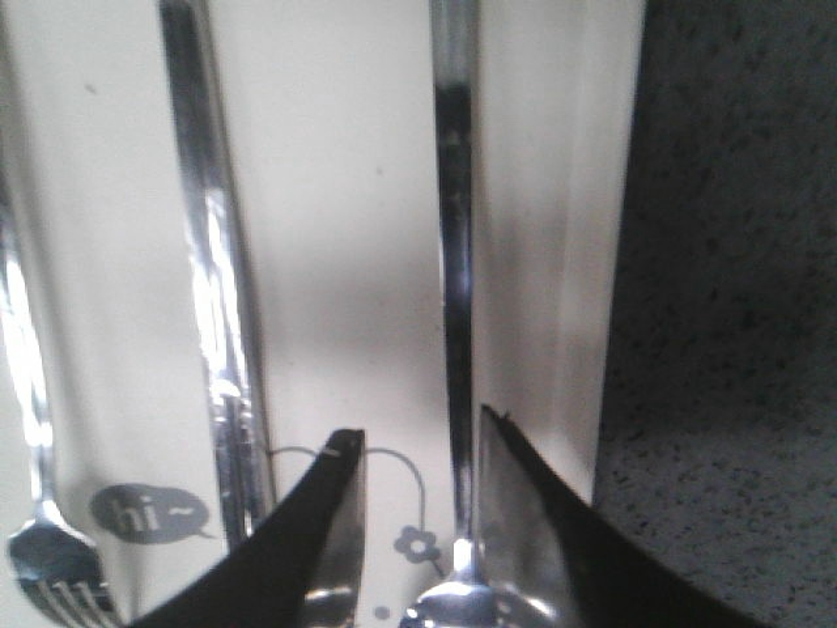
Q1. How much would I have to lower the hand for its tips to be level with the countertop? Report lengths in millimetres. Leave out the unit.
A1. 43

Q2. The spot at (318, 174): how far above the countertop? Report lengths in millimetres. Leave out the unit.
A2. 0

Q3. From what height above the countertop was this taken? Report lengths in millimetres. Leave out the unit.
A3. 146

